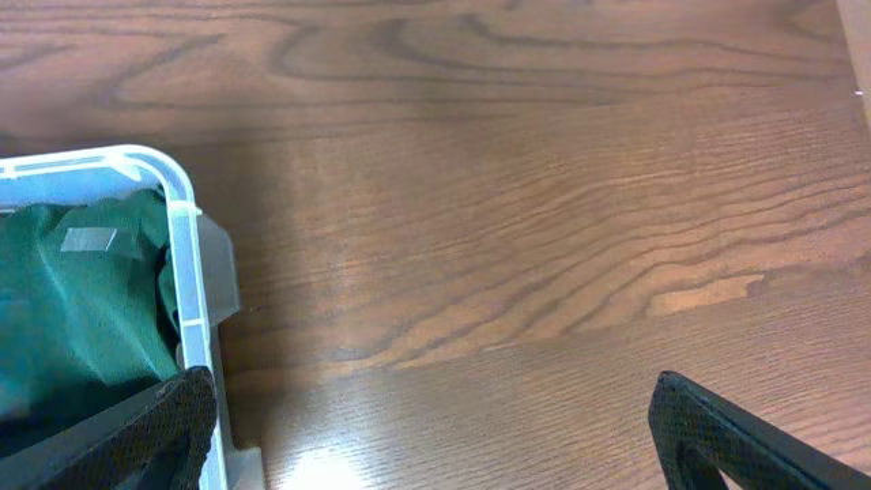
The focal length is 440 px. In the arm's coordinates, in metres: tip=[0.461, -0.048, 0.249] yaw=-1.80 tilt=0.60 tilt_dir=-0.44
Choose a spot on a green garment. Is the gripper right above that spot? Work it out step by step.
Green garment: at (82, 300)
Going straight down, the gripper lands at: (386, 337)
Error right in the image ≈ -0.149 m
Error up in the image ≈ 0.024 m
Image right, in the arm's axes = (cos(yaw), sin(yaw)) = (cos(-1.80), sin(-1.80)) = (-0.227, -0.974)
Image up, in the arm's axes = (-sin(yaw), cos(yaw)) = (0.974, -0.227)
Move = error right × image right + error up × image up = -0.149 × (-0.227, -0.974) + 0.024 × (0.974, -0.227) = (0.057, 0.140) m
Target = tip + move = (0.461, -0.048) + (0.057, 0.140) = (0.518, 0.092) m
Distance to move = √(0.057² + 0.140²) = 0.151 m
Lined up (within 0.02 m)? 0.151 ≥ 0.02, so no
